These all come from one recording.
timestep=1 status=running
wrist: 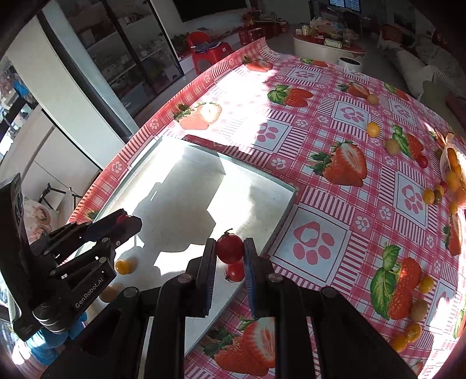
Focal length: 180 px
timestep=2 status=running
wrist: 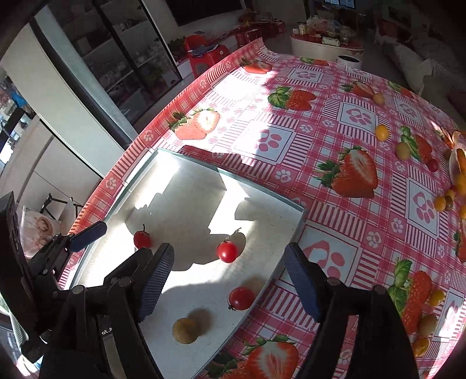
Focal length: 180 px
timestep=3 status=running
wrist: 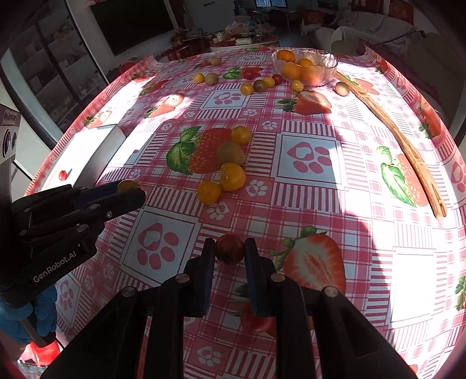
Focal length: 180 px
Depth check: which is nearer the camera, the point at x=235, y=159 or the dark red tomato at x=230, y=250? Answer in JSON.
{"result": "dark red tomato at x=230, y=250"}
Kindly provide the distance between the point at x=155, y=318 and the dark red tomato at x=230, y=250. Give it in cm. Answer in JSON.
{"result_cm": 7.1}
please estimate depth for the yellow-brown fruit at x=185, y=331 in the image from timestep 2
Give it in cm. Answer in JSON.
{"result_cm": 12.6}
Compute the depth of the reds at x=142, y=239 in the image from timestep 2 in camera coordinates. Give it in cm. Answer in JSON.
{"result_cm": 18.7}
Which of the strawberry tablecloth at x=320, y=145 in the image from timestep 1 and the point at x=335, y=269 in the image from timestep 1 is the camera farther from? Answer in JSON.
{"result": "strawberry tablecloth at x=320, y=145 in the image from timestep 1"}
